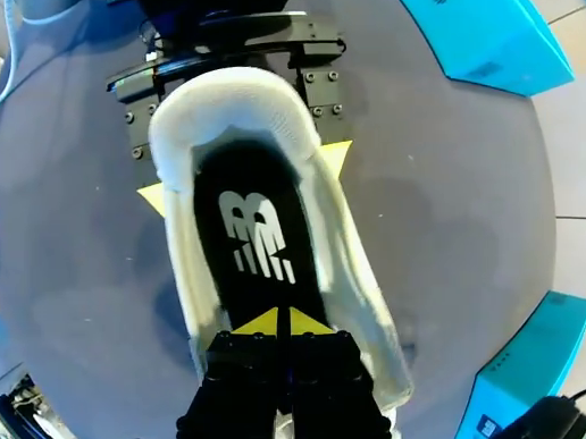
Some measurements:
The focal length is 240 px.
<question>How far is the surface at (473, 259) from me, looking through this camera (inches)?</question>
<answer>8.1 in or so.</answer>
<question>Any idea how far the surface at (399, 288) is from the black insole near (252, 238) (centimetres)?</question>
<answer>~14.0 cm</answer>
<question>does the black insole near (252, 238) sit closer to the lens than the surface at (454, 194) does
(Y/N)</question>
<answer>Y</answer>
